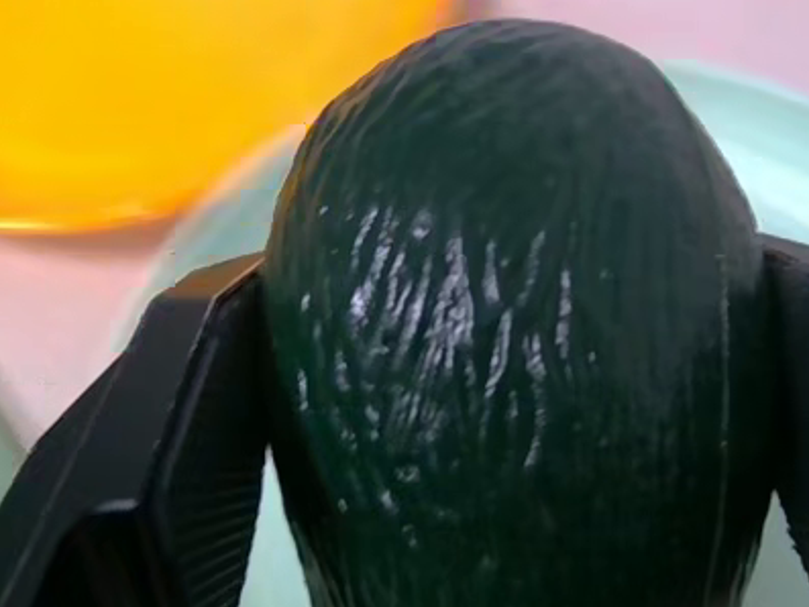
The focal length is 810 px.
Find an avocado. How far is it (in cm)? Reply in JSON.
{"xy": [514, 292], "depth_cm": 6.8}
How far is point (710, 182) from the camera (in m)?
0.08
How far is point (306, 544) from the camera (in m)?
0.07
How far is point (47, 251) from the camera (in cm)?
19.4
